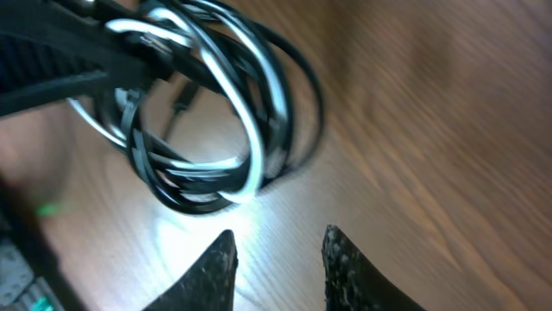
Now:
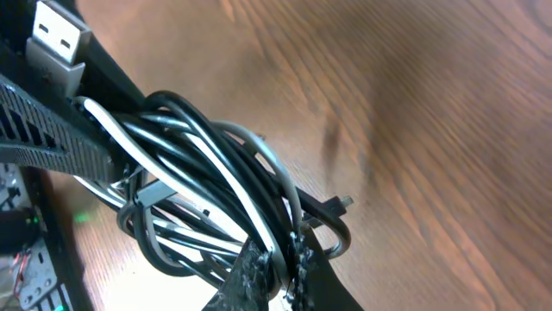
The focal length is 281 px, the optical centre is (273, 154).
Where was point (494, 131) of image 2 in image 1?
[443, 79]
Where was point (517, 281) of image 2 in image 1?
[462, 216]
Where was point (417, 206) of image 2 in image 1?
[374, 159]
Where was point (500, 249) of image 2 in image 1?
[449, 190]
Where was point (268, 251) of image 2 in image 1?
moved
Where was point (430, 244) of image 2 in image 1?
[388, 193]
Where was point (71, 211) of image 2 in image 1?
[32, 204]
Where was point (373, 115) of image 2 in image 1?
[327, 73]
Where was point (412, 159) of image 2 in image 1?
[368, 114]
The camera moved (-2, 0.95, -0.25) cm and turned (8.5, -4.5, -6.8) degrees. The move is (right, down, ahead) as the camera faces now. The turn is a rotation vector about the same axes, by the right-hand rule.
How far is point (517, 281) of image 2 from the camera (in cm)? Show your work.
Same point in image 1: (462, 216)
Lens distortion: small
Corrected for the turn = (462, 216) rotated by (-8.5, 4.5, 6.8) degrees = (495, 293)
Shift in x = 495 − 517 = -22 px
Pixels from centre = 495 − 273 = 222 px
Depth = (focal length × move right − pixels from centre × move ahead) / shift = (281 × (-2) − 222 × (-0.25)) / (-22) = (-562 − (-55.5)) / (-22) = -506.5 / (-22) = 23.0 cm
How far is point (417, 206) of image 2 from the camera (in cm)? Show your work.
Same point in image 1: (374, 159)
Lens distortion: small
Corrected for the turn = (374, 159) rotated by (-8.5, 4.5, 6.8) degrees = (398, 216)
Shift in x = 398 − 417 = -19 px
Pixels from centre = 398 − 273 = 125 px
Depth = (focal length × move right − pixels from centre × move ahead) / shift = (281 × (-2) − 125 × (-0.25)) / (-19) = (-562 − (-31.25)) / (-19) = -530.75 / (-19) = 27.9 cm
